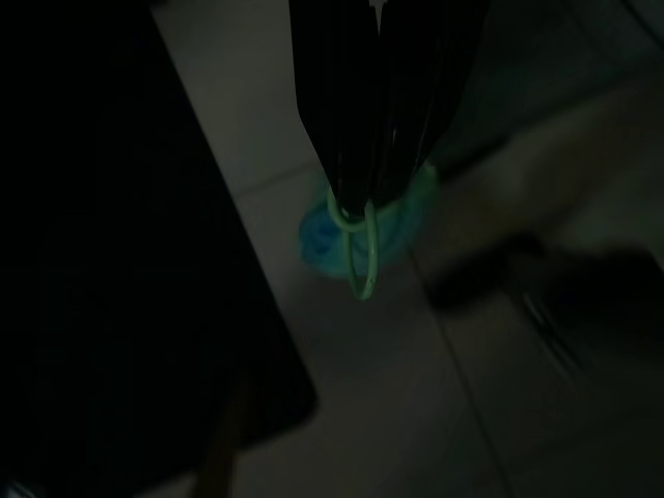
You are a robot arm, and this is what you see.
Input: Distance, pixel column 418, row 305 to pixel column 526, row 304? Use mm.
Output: 227 mm
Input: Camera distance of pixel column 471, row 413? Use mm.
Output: 658 mm
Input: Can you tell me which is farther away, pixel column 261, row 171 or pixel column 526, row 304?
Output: Pixel column 261, row 171
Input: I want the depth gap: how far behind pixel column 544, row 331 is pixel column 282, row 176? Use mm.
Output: 253 mm
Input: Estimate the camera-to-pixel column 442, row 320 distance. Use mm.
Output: 657 mm
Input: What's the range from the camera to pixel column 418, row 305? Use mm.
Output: 658 mm
